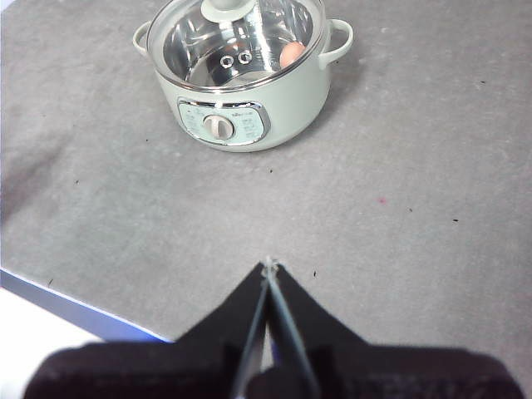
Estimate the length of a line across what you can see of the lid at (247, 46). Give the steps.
Real size ~ 22.4 cm
Endpoints: (147, 46), (315, 46)
Size in pixels = 315 - 147 = 168 px
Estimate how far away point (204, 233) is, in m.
0.500
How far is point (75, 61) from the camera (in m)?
0.720
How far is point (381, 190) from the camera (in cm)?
49.4
